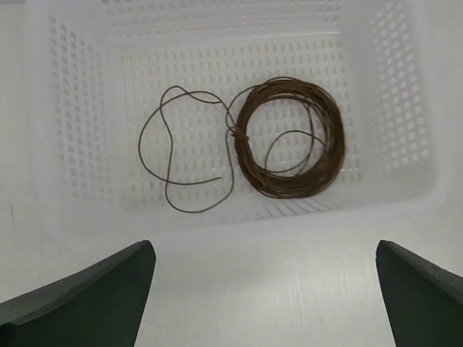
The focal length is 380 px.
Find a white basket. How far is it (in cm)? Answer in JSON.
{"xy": [117, 34], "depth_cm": 40.5}
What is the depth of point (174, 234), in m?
0.308
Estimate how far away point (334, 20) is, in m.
0.434
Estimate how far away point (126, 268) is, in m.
0.121
